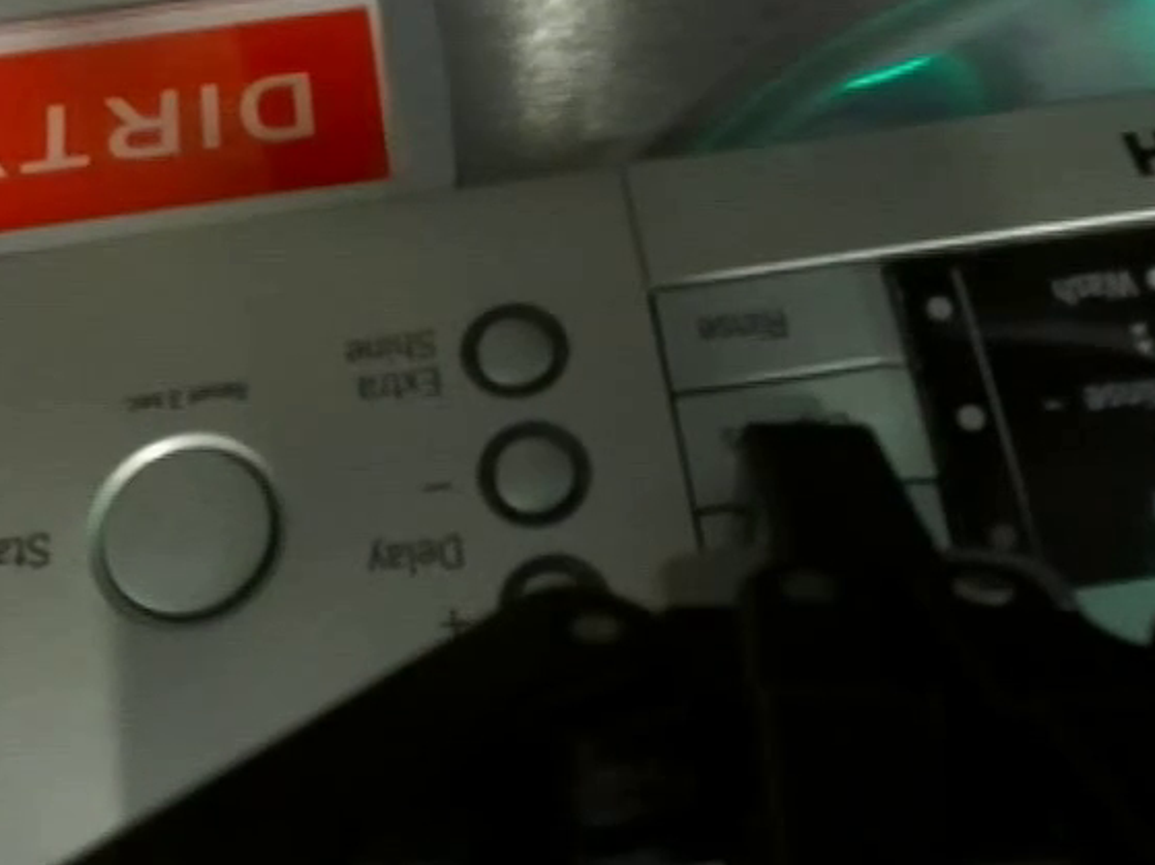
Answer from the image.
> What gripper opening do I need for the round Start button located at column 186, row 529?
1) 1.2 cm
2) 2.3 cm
2)
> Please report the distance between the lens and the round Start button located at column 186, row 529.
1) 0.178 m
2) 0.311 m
1)
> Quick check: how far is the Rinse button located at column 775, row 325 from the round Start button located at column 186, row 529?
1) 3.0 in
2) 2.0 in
1)
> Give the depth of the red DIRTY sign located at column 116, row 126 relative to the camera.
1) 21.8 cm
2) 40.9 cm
1)
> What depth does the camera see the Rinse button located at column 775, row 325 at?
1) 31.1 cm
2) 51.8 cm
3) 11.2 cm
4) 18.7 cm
4)
